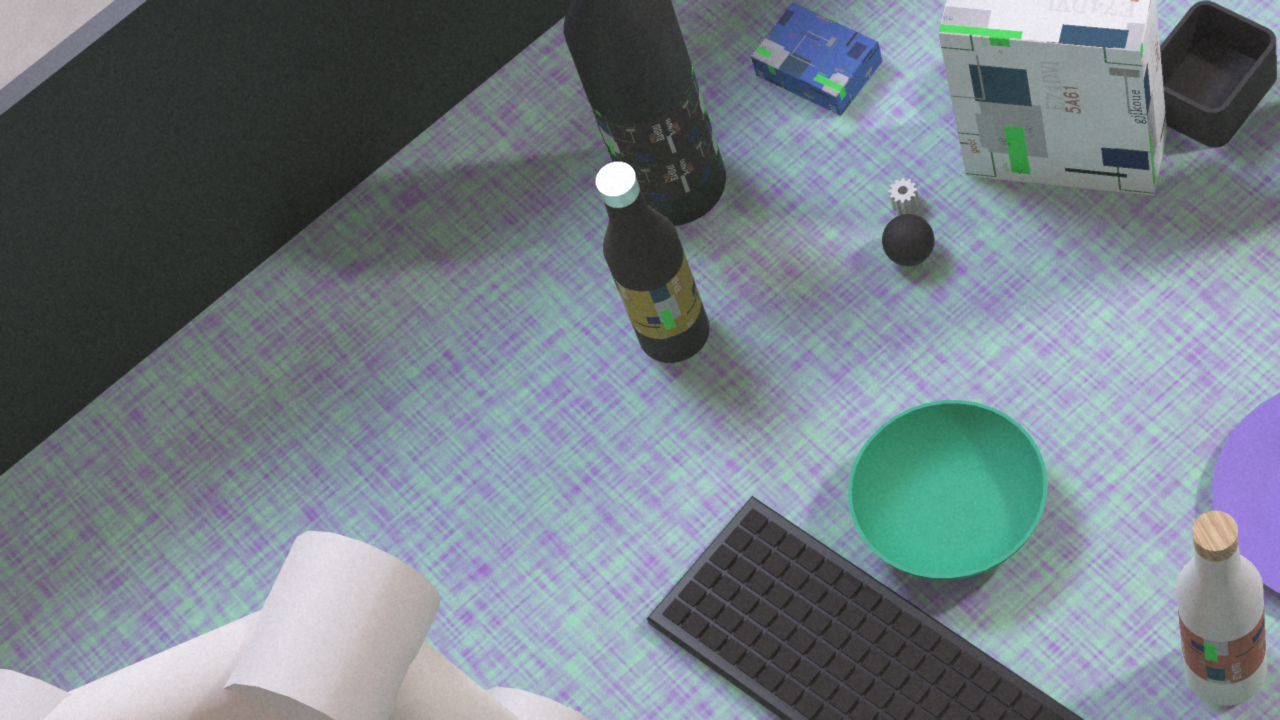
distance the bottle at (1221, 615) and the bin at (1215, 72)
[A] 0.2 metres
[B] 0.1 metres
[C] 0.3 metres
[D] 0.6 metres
[D] 0.6 metres
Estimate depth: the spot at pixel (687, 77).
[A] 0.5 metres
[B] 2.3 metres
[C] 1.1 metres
[B] 2.3 metres
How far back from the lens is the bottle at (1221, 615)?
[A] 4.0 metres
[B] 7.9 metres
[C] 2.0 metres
[C] 2.0 metres
